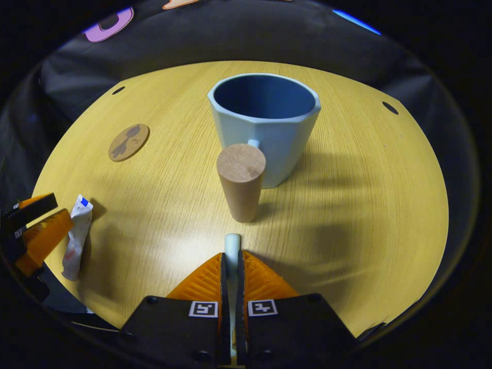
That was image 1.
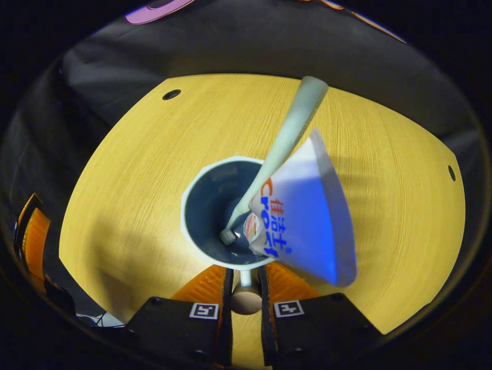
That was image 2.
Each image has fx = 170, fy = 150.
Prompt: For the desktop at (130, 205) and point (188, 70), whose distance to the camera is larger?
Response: Point (188, 70).

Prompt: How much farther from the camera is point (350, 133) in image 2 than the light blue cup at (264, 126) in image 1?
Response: 201 millimetres.

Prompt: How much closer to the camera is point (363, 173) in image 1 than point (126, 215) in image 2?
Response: 83 millimetres.

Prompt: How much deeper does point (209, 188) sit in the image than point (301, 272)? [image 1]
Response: Around 41 millimetres.

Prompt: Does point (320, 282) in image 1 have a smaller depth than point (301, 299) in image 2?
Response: No.

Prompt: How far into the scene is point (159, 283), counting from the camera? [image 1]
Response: Around 124 millimetres.

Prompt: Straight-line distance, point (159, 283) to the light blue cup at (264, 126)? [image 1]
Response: Around 186 millimetres.

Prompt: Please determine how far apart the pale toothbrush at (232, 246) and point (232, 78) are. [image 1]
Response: Around 163 millimetres.

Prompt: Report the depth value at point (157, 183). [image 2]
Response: Around 285 millimetres.

